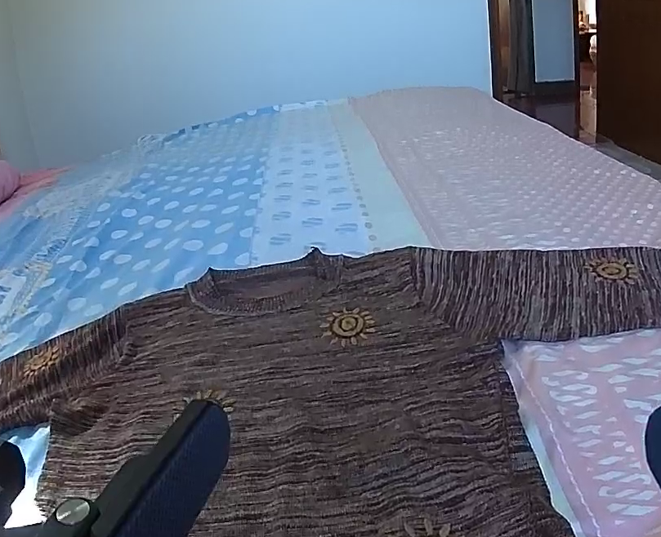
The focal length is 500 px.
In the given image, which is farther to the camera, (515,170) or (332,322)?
(515,170)

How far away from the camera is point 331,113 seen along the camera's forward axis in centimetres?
134.8

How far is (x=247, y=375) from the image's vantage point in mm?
432

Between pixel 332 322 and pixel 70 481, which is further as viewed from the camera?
pixel 332 322

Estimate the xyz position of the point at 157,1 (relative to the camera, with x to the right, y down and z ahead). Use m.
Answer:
(-0.900, -1.255, 2.085)

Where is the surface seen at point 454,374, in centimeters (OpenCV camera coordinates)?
(9.6, 8.4, 38.3)

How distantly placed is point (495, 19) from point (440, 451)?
249.7 cm

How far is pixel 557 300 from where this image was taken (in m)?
0.43

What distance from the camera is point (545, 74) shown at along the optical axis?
3.82 metres

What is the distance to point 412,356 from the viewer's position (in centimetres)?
41.6

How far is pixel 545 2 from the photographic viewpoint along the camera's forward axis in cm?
355.2

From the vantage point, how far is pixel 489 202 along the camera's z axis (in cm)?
65.5

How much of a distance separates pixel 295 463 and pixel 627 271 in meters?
0.36

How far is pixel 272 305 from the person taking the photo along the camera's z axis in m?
0.53

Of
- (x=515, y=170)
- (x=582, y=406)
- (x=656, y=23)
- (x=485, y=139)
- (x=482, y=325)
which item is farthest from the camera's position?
(x=656, y=23)

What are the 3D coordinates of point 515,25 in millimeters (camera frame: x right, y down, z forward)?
(1457, -2032, 3602)

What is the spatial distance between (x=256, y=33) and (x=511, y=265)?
6.926 feet

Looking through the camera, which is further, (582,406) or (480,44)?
(480,44)

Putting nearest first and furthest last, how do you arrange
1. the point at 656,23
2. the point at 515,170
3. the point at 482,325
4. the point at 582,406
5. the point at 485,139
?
the point at 582,406
the point at 482,325
the point at 515,170
the point at 485,139
the point at 656,23

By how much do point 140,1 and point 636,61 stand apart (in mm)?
2590

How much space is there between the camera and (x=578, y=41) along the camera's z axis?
371.9cm

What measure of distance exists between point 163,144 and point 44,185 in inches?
15.84

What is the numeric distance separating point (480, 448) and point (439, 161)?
61.8cm
